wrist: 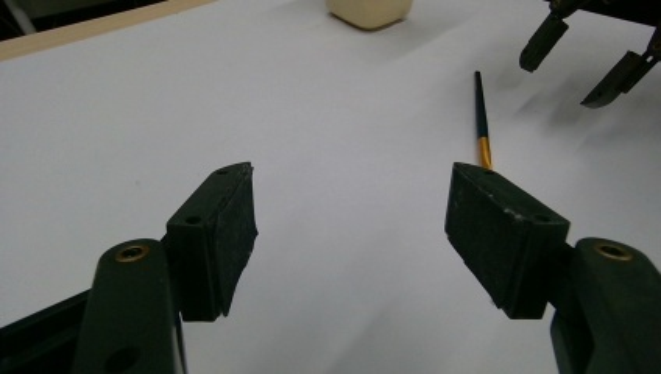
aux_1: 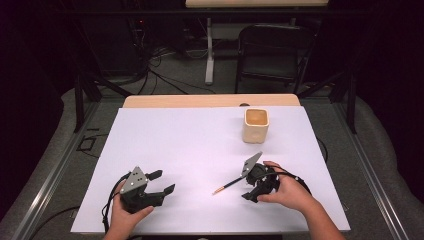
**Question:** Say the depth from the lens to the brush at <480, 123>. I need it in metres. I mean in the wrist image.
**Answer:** ~0.258 m

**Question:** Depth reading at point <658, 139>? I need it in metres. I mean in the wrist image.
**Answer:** ~0.267 m

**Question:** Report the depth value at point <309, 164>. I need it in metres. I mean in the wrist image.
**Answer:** ~0.232 m

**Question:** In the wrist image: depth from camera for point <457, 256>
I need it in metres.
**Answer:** ~0.187 m

